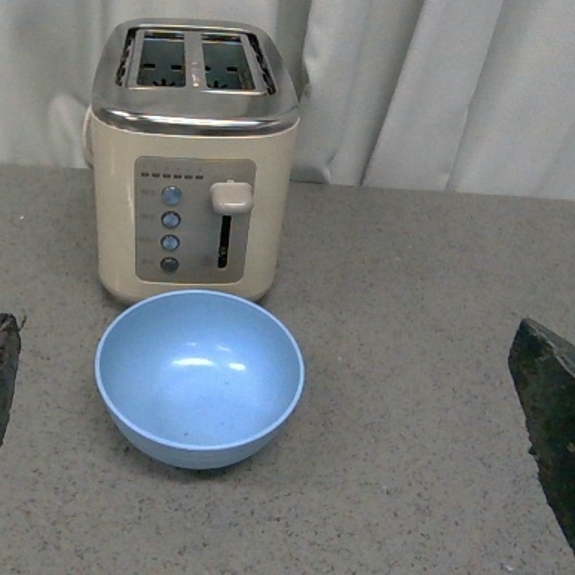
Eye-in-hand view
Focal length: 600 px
sideways and up-down end effector shift to the blue bowl at pixel 199,378:
13 mm left, then 250 mm down
the cream toaster at pixel 196,158 lateral offset from jaws:
15 mm left
